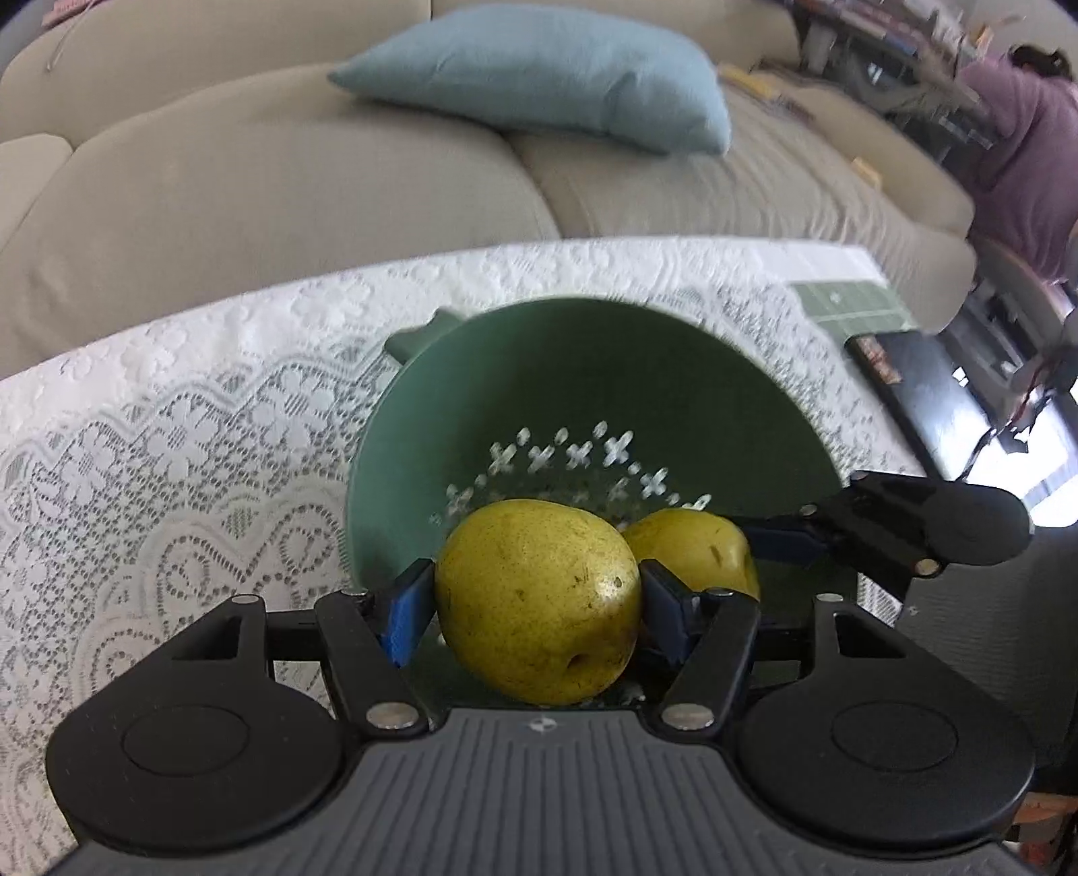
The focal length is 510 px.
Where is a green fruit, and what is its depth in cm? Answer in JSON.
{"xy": [537, 585], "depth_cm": 11.9}
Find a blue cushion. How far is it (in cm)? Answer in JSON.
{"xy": [503, 65], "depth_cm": 41.6}
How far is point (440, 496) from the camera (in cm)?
23.4
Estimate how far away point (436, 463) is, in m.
0.223
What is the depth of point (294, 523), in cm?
22.8
